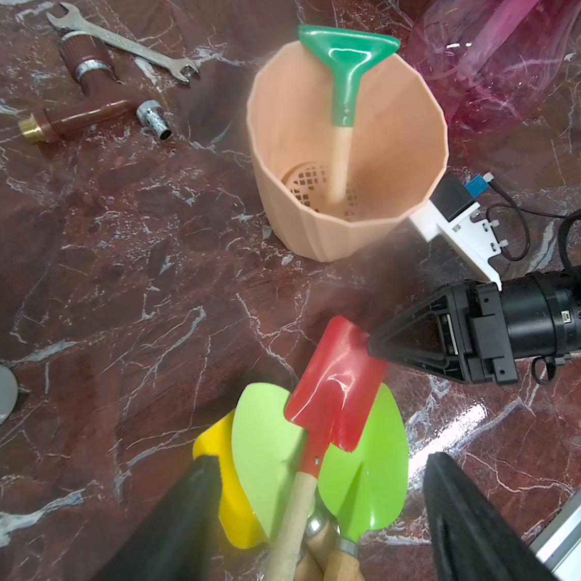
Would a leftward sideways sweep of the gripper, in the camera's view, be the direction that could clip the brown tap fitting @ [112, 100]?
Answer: Yes.
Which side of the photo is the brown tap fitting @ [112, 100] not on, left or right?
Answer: Right.
